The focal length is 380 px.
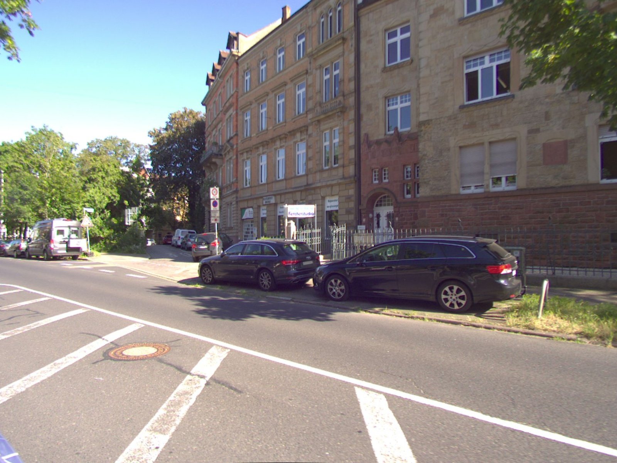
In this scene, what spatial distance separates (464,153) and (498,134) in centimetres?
139

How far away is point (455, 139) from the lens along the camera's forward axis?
16250mm

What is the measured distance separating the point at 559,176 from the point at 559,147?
1.03 m

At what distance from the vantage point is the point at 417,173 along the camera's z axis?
19.3 metres

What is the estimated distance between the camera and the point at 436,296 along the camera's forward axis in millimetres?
8134

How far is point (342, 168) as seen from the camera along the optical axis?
72.0 feet

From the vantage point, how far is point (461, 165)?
16.2 m

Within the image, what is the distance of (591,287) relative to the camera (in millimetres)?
9982

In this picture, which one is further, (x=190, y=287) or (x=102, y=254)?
(x=102, y=254)

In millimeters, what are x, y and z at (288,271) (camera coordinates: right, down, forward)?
(-557, 1082, 10623)

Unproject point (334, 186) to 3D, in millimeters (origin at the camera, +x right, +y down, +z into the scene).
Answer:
(1461, -2541, 22529)

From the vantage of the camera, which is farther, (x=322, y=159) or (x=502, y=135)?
(x=322, y=159)

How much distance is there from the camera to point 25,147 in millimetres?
43996

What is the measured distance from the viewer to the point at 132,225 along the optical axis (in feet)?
115

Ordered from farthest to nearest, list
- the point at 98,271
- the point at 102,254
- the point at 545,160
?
1. the point at 102,254
2. the point at 98,271
3. the point at 545,160

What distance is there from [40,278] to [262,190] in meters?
17.2

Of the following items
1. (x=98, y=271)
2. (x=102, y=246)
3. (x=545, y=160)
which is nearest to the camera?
(x=545, y=160)

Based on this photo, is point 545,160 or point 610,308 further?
point 545,160

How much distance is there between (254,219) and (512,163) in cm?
2157

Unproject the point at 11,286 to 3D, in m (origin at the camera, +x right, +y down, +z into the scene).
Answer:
(-8.96, 1.60, 11.09)

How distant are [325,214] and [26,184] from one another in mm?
29484

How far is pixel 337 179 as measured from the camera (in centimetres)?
2203

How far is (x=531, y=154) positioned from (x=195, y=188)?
1636 inches
